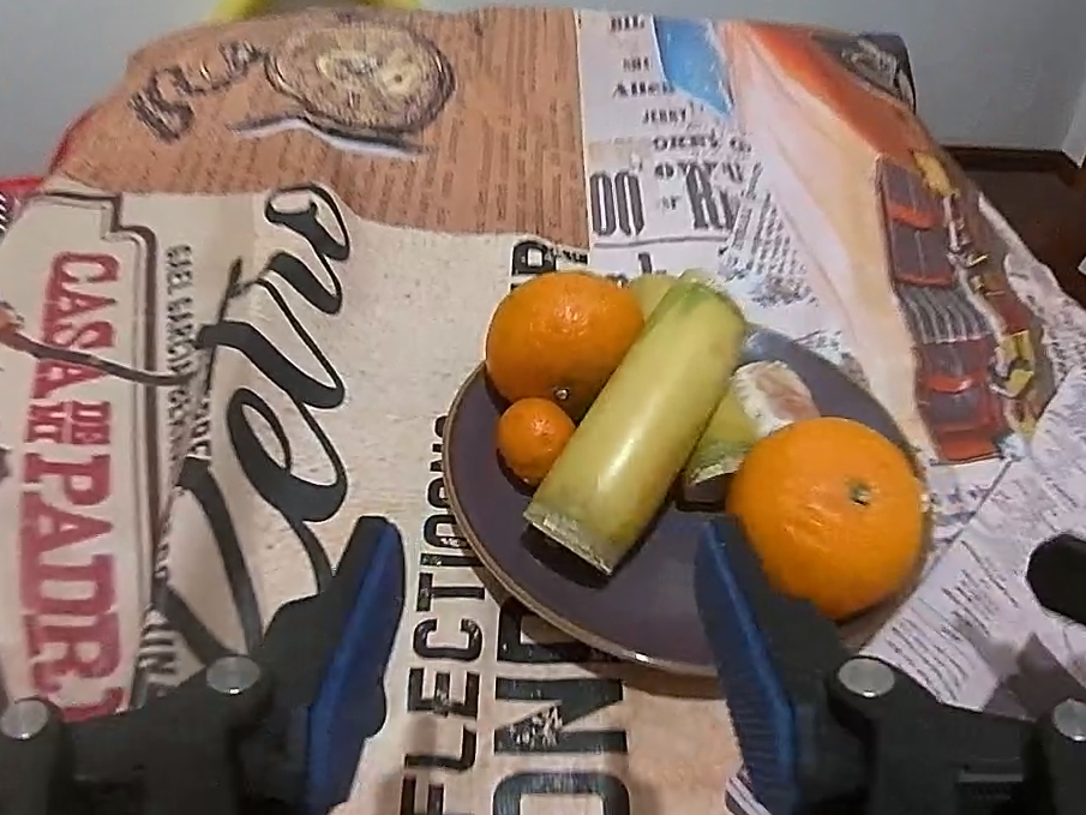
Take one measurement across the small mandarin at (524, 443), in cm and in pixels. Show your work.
Actual size ≈ 3.0 cm
Edges: (507, 471), (552, 401)
Size in the image = sqrt((552 - 507)^2 + (471 - 401)^2) = 83 px
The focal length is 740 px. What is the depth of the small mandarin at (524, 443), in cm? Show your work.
Depth = focal length * actual size / size in the image = 740 * 3.0 / 83 = 26.7 cm
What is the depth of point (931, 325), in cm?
36.7
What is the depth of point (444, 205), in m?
0.41
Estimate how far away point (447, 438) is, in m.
0.27
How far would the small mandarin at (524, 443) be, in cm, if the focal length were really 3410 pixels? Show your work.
Depth = focal length * actual size / size in the image = 3410 * 3.0 / 83 = 123.3 cm
